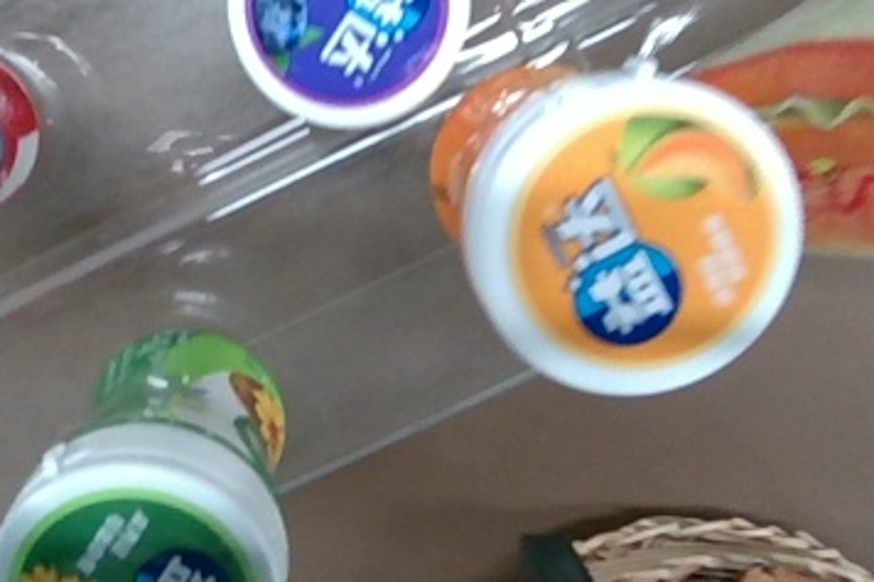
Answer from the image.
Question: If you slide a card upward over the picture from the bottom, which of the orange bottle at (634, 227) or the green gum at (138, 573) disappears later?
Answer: the orange bottle

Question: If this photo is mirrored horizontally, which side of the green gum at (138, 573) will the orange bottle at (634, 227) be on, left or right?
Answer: left

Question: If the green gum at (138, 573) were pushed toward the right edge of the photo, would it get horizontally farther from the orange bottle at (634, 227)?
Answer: no

